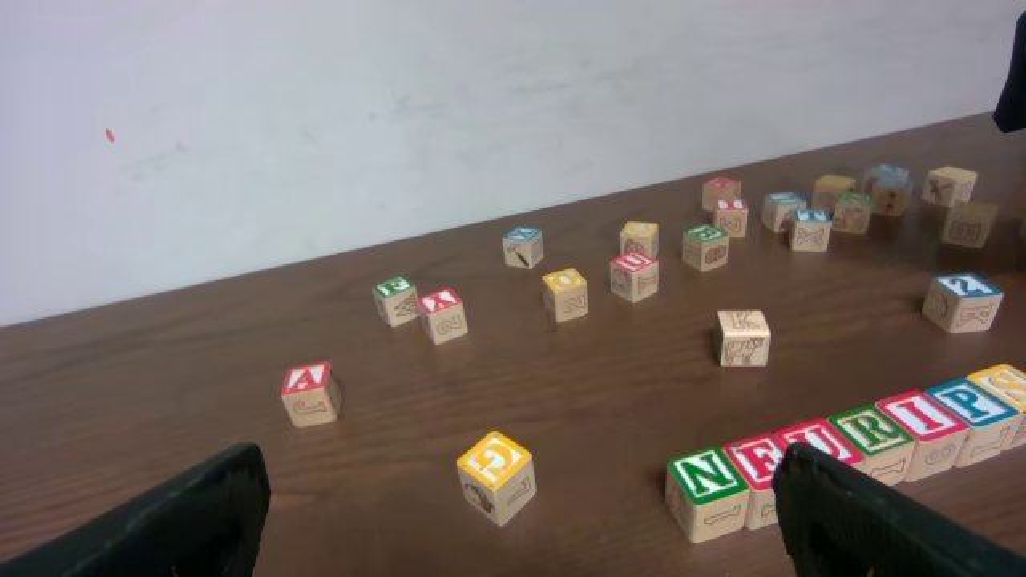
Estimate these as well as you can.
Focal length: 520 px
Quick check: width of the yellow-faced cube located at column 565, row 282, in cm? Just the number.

3.4

